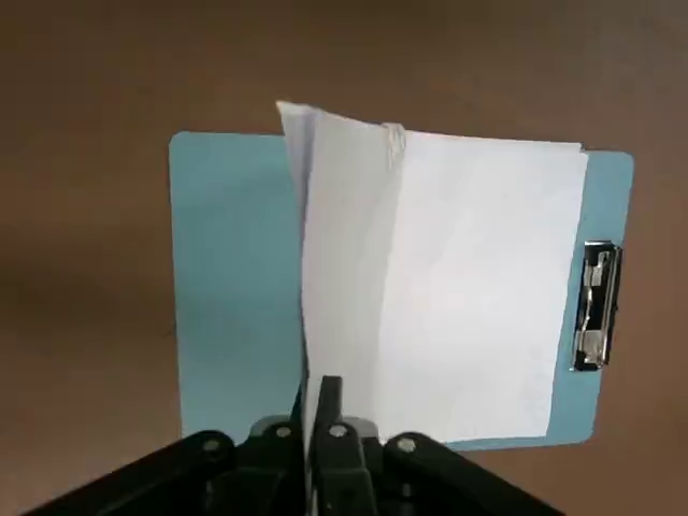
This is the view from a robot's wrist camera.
What is the longest dimension of the clip? Report lengths in cm.
Answer: It's 9.9 cm long.
